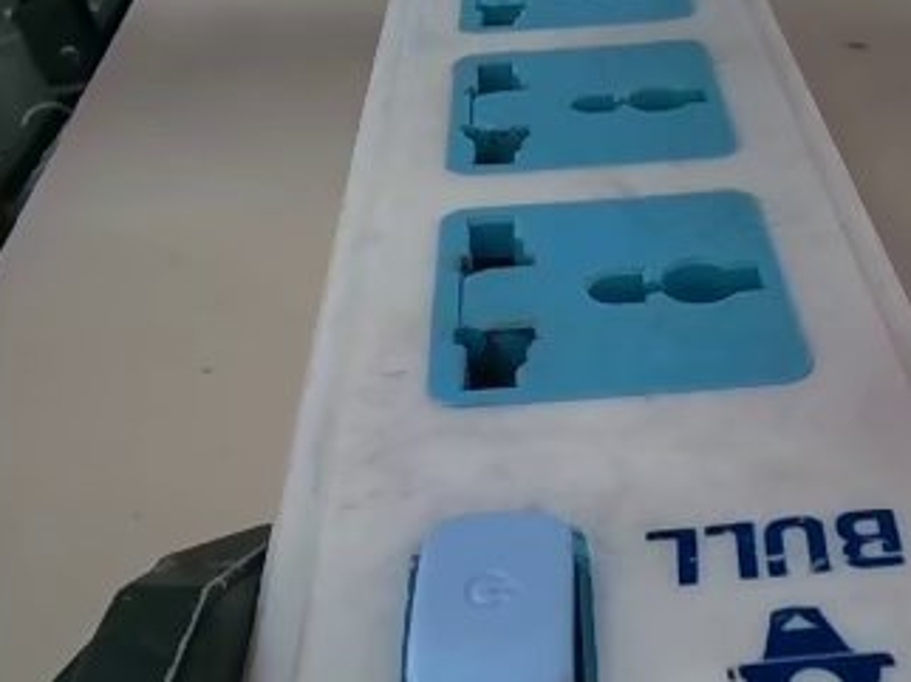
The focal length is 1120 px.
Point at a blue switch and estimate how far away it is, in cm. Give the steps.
Pixel: (488, 646)
Edges: (408, 635), (575, 628)
Span in pixels = sqrt((575 - 408)**2 + (635 - 628)**2) = 167 px
Real span ~ 1.0 cm
Distance from the camera = focal length * real span / span in pixels = 1120 * 1.0 / 167 = 6.7 cm
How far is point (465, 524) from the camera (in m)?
0.075
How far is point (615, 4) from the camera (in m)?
0.151
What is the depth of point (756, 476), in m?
0.080
